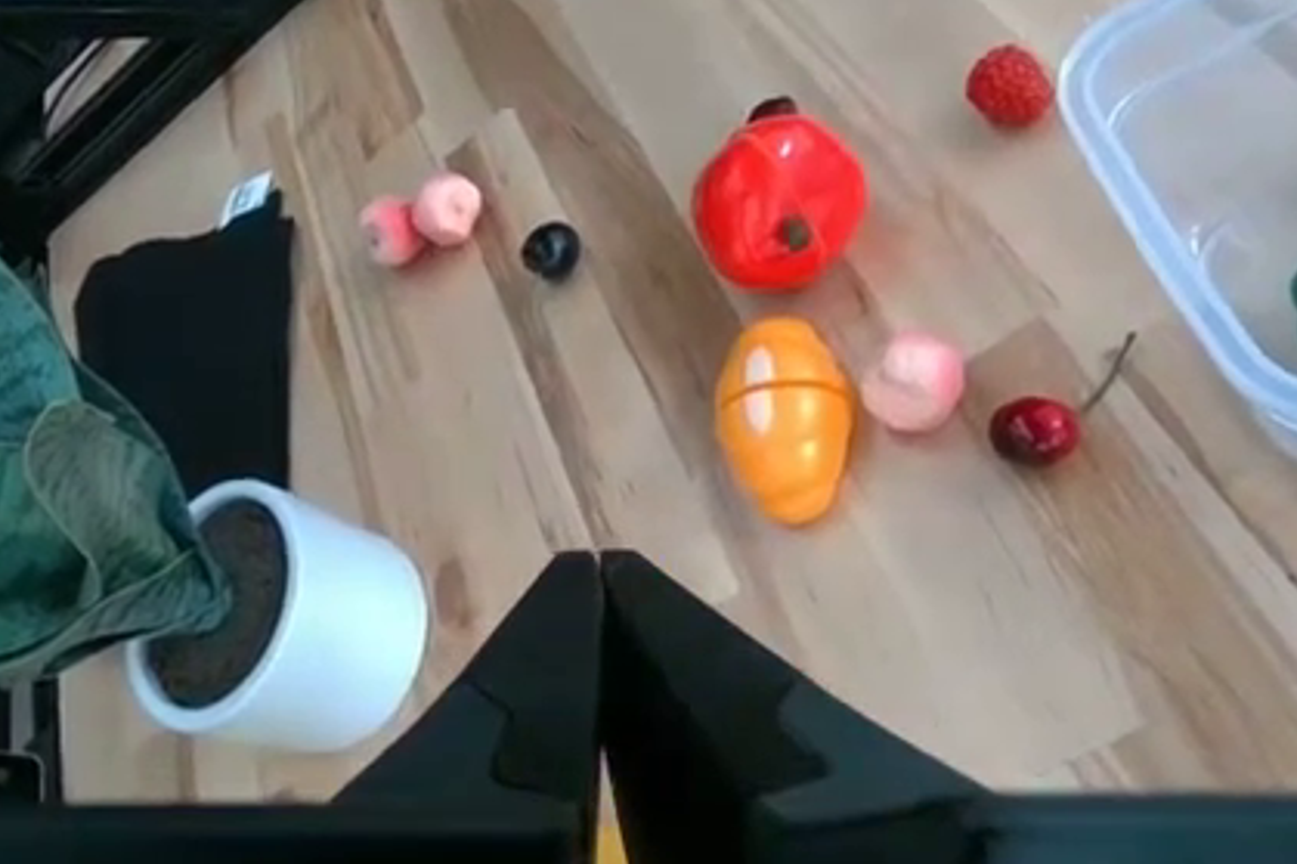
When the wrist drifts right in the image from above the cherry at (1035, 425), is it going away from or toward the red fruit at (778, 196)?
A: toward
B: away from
B
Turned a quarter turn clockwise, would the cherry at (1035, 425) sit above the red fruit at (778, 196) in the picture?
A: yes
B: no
B
